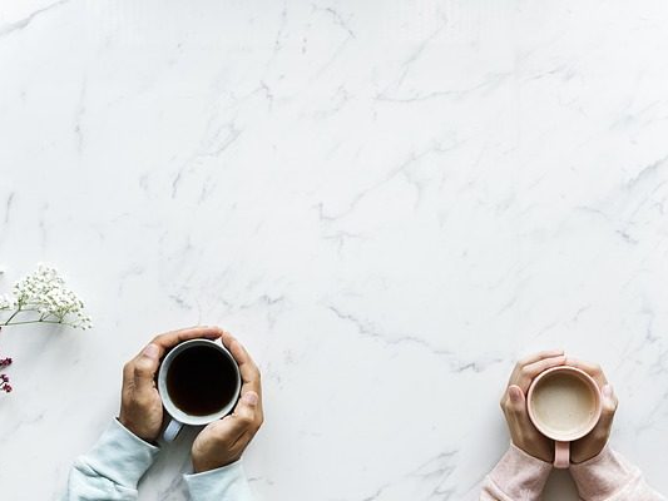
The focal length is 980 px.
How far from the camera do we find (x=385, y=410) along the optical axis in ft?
5.12

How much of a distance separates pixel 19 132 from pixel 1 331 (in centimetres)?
32

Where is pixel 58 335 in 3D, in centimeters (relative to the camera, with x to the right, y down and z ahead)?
(-44, 14, 158)

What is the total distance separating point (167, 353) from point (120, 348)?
0.33ft

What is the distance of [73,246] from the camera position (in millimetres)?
1589

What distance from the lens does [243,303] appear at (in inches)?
62.0

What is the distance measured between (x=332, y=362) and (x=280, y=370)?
85mm

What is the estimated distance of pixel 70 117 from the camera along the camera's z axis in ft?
5.22

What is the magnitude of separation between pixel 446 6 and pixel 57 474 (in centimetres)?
97

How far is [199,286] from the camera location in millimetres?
1577

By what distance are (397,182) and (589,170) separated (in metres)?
0.31

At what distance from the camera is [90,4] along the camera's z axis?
1.59 meters

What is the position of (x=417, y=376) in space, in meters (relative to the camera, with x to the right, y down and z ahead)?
(0.13, 0.20, 1.56)

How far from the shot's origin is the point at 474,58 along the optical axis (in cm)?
157

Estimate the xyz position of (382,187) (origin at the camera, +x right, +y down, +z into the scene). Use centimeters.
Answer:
(8, -10, 157)

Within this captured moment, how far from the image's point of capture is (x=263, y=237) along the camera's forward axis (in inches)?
62.1

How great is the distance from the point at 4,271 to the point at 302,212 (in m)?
0.49

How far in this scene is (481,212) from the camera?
1.57m
